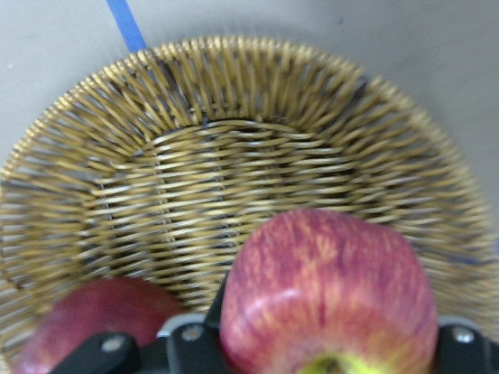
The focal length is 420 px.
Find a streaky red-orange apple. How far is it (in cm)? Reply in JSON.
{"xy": [329, 294], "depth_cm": 10.8}
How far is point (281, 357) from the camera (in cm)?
10.8
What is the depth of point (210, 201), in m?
0.235
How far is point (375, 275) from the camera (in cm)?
11.1
